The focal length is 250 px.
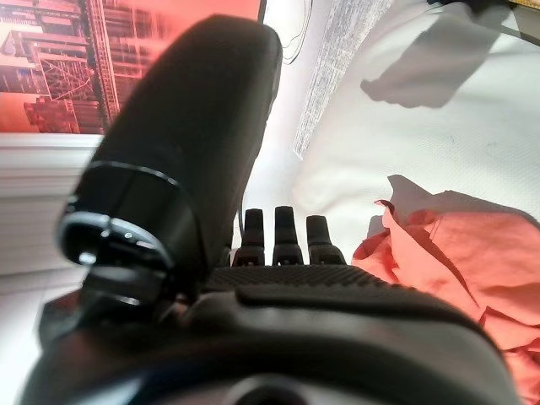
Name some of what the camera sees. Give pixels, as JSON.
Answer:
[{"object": "crumpled red garment", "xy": [460, 270]}, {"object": "pale bed", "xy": [439, 136]}]

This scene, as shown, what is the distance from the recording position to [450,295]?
248 millimetres
